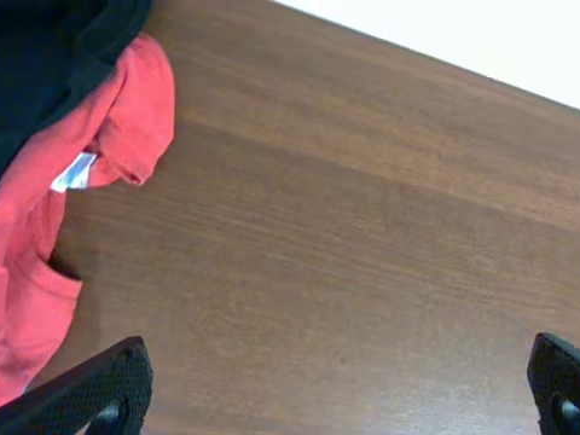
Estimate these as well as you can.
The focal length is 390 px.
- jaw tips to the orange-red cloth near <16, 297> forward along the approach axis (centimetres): 14.5
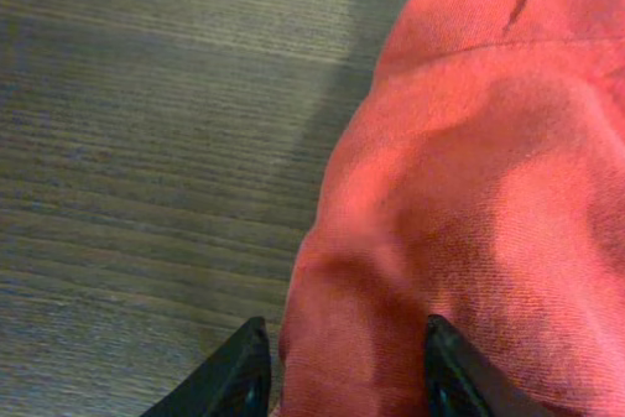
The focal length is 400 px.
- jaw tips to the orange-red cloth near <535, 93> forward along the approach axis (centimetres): 3.8
